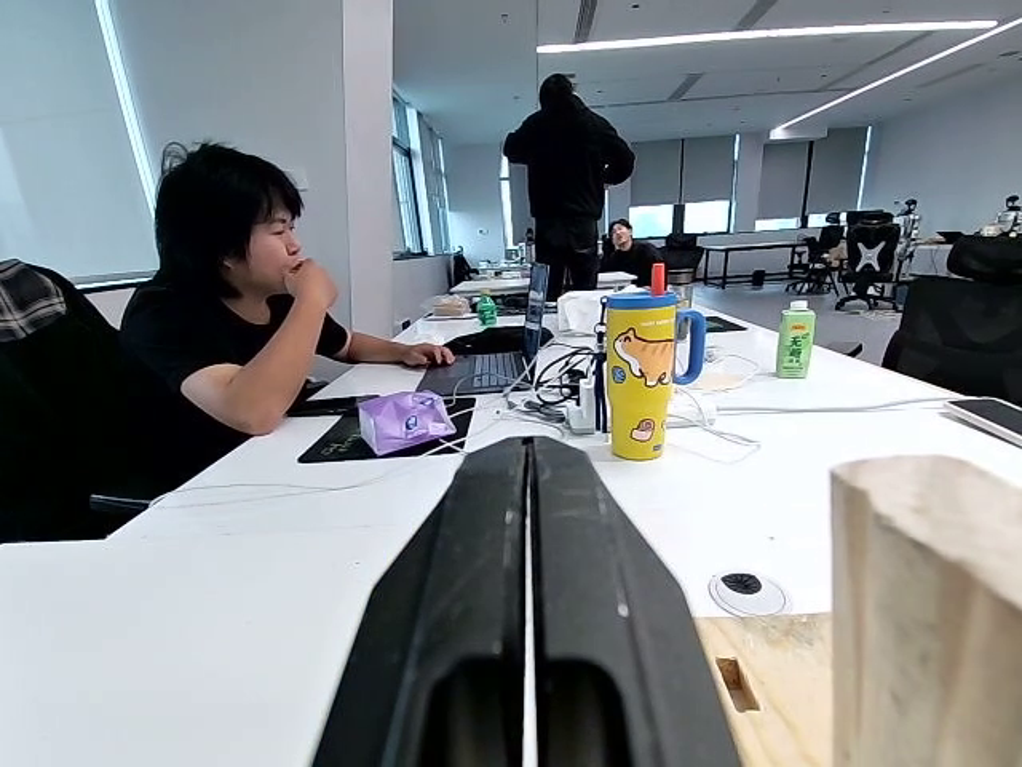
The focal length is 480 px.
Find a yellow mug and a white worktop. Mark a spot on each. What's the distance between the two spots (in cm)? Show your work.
Yellow mug: pixel (642, 374), depth ≈ 59.1 cm
White worktop: pixel (192, 623), depth ≈ 38.8 cm
Gap across the image ≈ 46.6 cm
Depth gap = 59.1 − 38.8 = 20.3 cm
Total distance = √(gap across the image² + depth gap²) = √(46.6² + 20.3²) = 50.8 cm
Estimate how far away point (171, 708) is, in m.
0.31
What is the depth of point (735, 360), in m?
1.07
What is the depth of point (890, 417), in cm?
70.7
